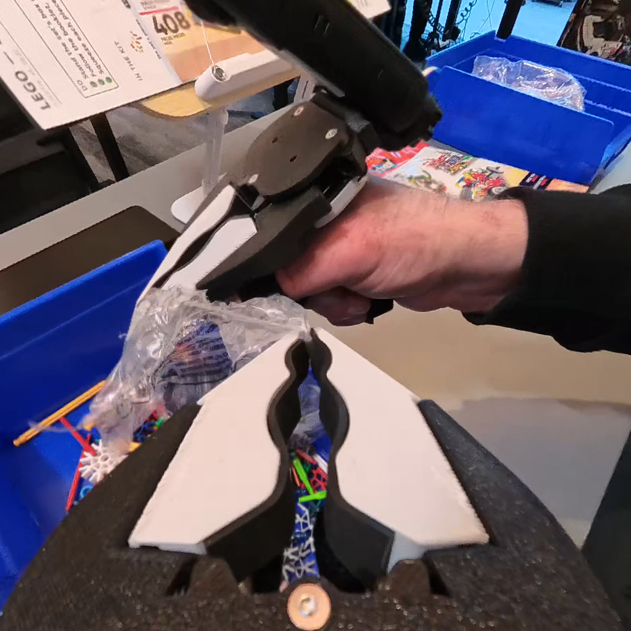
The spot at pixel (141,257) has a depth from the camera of 31.8 cm.
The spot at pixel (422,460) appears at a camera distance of 7.4 cm.
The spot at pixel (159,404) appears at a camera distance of 17.6 cm.
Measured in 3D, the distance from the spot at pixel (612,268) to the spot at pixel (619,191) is 4.6 cm.
